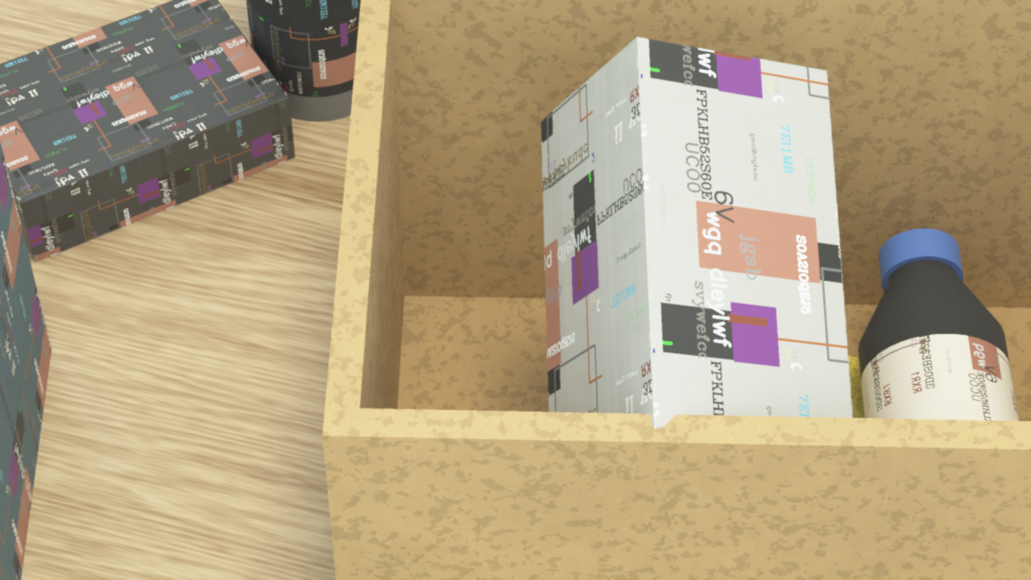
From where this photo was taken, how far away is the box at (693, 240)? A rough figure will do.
0.62 m.
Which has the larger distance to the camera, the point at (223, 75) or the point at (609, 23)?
The point at (223, 75).
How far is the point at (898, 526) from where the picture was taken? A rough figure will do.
0.63 m.
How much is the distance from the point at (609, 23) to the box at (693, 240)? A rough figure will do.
0.13 m.
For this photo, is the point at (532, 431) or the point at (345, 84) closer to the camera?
The point at (532, 431).
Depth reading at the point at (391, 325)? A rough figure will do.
0.76 m.
